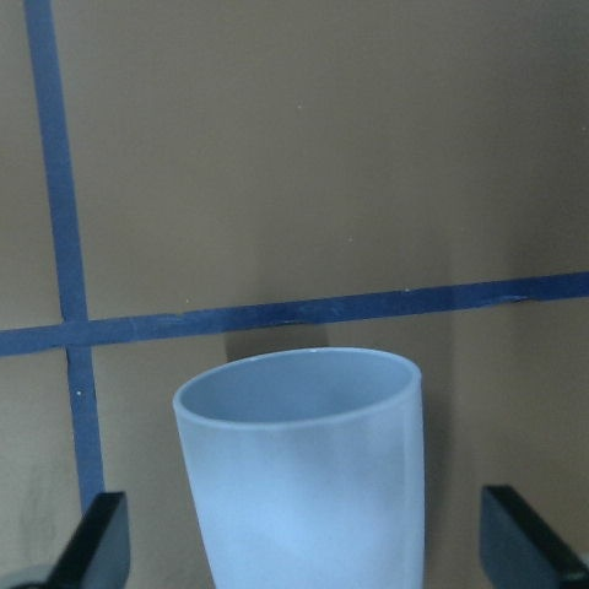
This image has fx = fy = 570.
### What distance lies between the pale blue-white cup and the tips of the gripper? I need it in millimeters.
22

